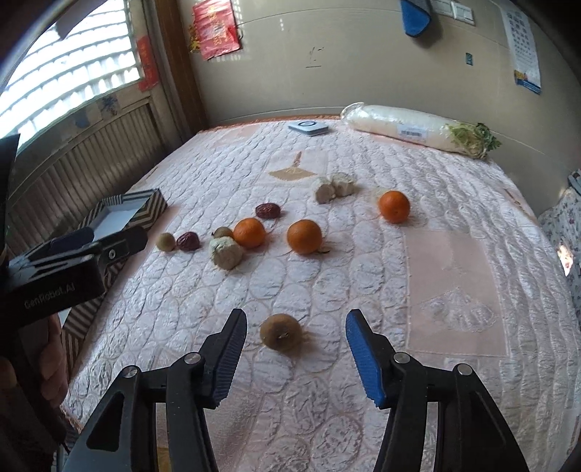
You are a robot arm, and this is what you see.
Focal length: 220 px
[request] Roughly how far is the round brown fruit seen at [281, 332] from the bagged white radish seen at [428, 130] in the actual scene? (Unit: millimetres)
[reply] 418mm
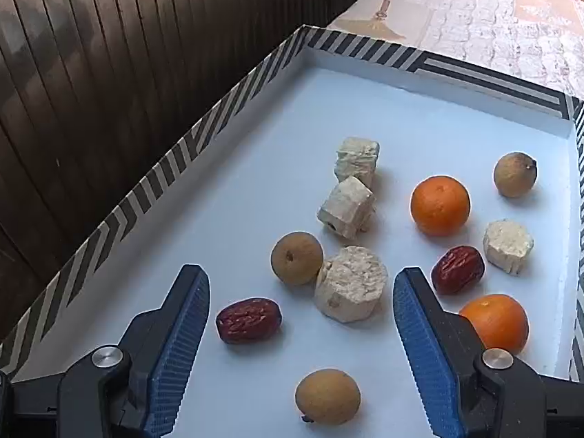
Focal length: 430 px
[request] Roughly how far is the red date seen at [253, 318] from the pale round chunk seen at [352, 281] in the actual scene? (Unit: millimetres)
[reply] 45mm
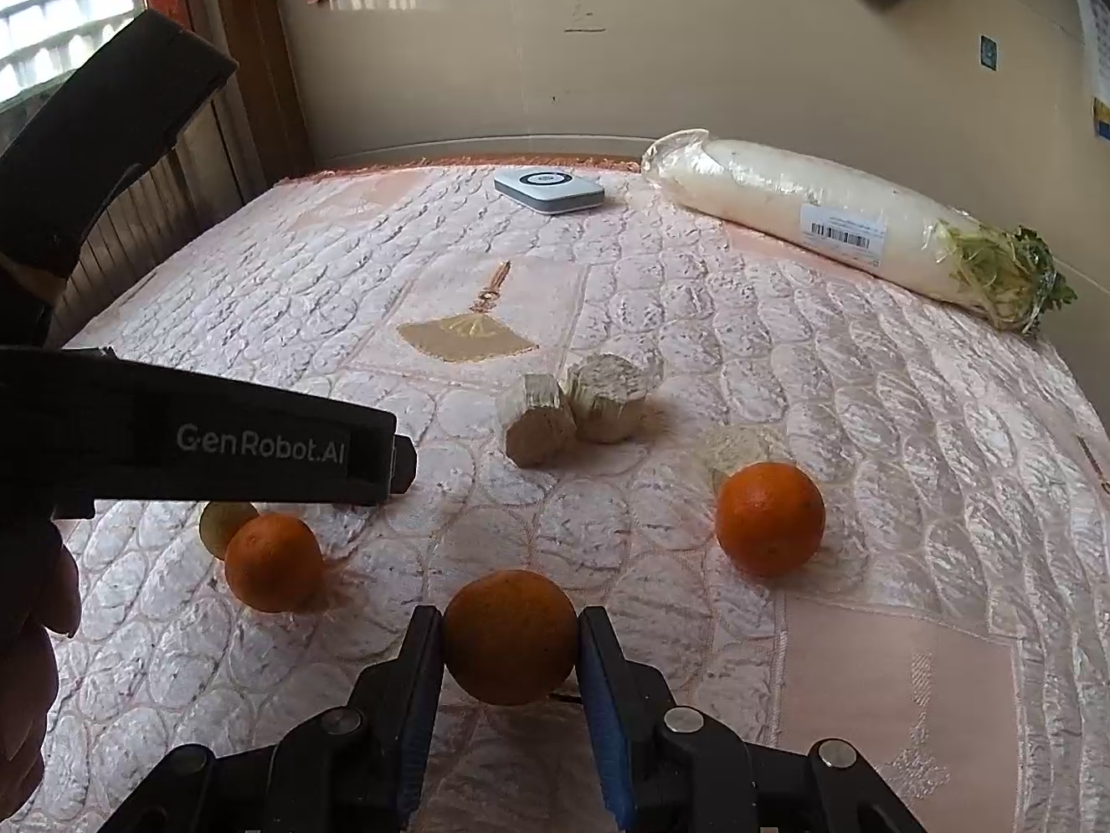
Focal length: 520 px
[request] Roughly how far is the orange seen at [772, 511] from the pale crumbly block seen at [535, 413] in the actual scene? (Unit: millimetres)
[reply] 81mm
